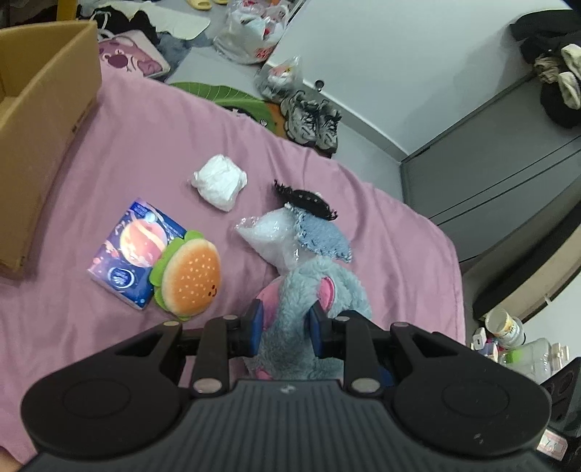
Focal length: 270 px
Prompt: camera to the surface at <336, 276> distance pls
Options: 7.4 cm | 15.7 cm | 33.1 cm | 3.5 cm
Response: 15.7 cm

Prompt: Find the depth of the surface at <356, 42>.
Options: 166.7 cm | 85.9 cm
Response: 85.9 cm

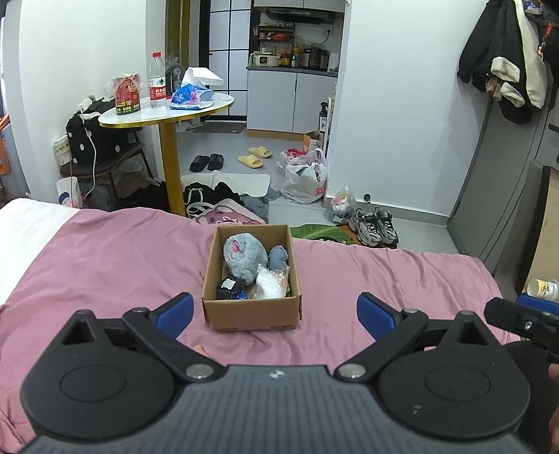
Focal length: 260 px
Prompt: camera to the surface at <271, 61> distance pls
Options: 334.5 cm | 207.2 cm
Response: 207.2 cm

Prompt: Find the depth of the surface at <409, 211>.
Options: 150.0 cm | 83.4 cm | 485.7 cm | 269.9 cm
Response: 150.0 cm

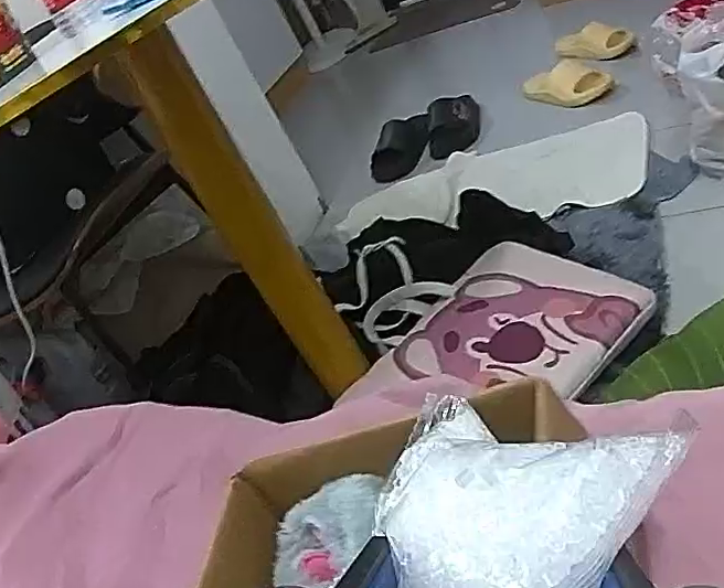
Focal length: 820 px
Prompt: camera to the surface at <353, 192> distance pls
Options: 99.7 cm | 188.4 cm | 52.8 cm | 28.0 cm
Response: 188.4 cm

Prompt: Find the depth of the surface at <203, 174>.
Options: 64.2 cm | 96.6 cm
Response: 96.6 cm

